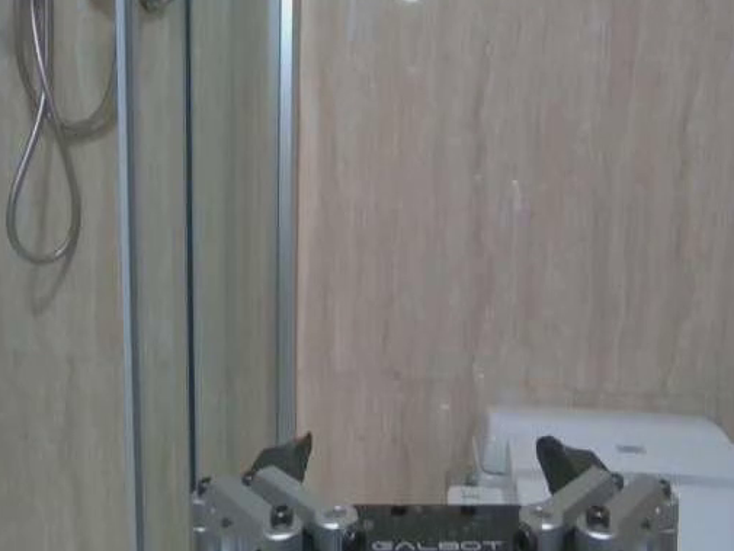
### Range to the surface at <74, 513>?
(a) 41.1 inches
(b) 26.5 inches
a

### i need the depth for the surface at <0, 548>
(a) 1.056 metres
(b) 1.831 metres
a

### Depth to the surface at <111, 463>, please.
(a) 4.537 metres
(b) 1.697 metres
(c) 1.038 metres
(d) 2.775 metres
c

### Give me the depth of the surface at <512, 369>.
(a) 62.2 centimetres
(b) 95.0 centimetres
b

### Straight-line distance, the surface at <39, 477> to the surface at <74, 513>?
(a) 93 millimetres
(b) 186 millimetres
a

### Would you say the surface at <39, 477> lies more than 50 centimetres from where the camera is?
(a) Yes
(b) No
a

